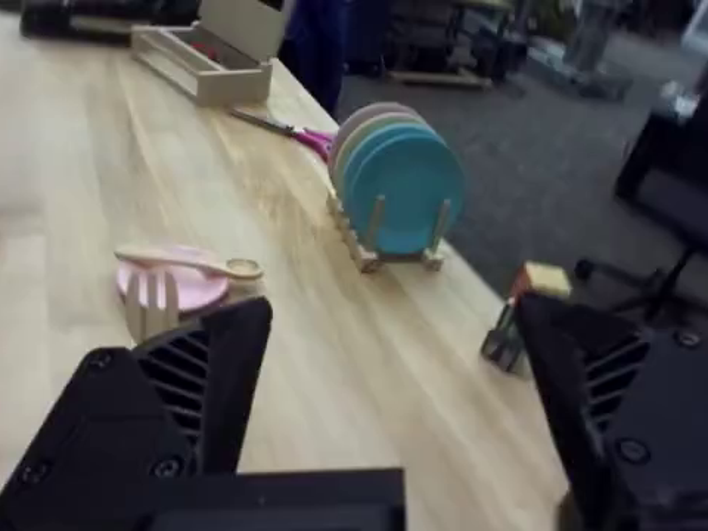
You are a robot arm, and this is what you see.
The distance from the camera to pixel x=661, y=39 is 6379 millimeters.
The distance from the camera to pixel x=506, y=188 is 2863 millimeters.
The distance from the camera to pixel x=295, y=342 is 405 millimeters.
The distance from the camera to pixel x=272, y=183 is 594 millimeters.
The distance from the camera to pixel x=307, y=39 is 1725 millimeters.
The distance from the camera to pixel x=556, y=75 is 5101 millimeters.
